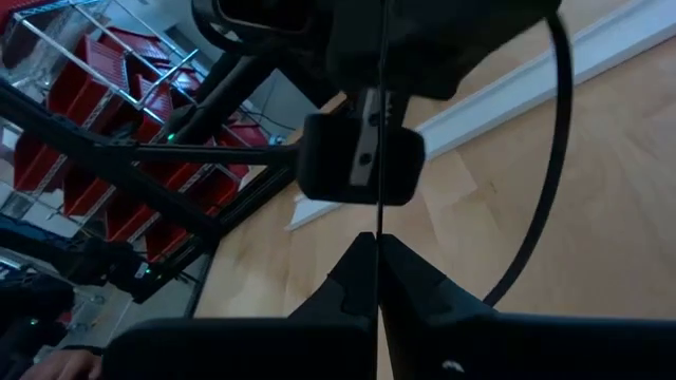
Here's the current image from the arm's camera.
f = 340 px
distance from camera to the surface at x=539, y=263?
(A) 33.3 centimeters (B) 19.4 centimeters
Answer: B
What is the distance between the camera and the surface at x=63, y=187?
(A) 105.7 centimeters (B) 58.6 centimeters (C) 32.4 centimeters (D) 190.8 centimeters
Answer: D
What's the extra depth of the surface at x=268, y=307 beyond the surface at x=623, y=188?
(A) 8.9 centimeters (B) 12.7 centimeters (C) 18.1 centimeters
Answer: C
Depth check: is the surface at x=14, y=191 in front of the surface at x=450, y=33 from the camera's point of view?
(A) Yes (B) No
Answer: B
Tell me the distance between the camera and the surface at x=360, y=79.
(A) 26.2 centimeters (B) 7.9 centimeters (C) 14.4 centimeters (D) 4.4 centimeters
Answer: C
